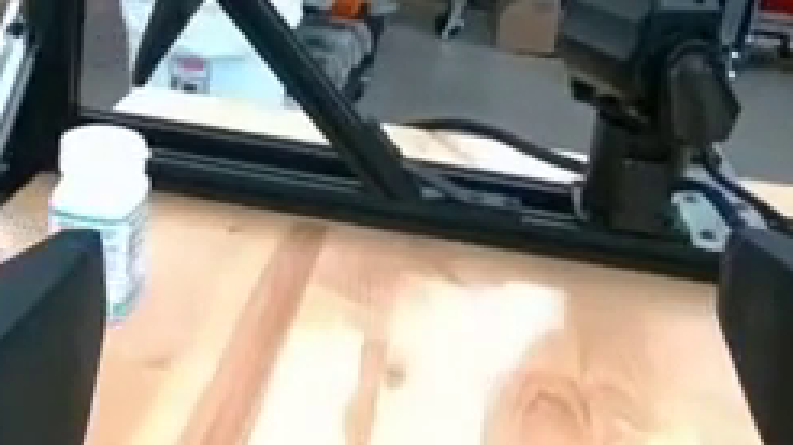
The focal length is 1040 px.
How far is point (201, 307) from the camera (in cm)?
51.1
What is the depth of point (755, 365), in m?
0.098
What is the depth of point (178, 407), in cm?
43.3
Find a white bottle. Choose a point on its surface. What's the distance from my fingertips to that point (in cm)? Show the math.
Where the fingertips would meet: pixel (411, 264), depth ≈ 10.9 cm
White bottle: pixel (101, 153), depth ≈ 47.9 cm
Forward = object depth - fingertip depth = 47.9 - 10.9 = 37.0 cm
Right of the fingertips ≈ -10.6 cm
Down from the fingertips ≈ 1.2 cm
Straight-line distance = √(forward² + right² + down²) = √(37.0² + (-10.6)² + 1.2²) = 38.5 cm
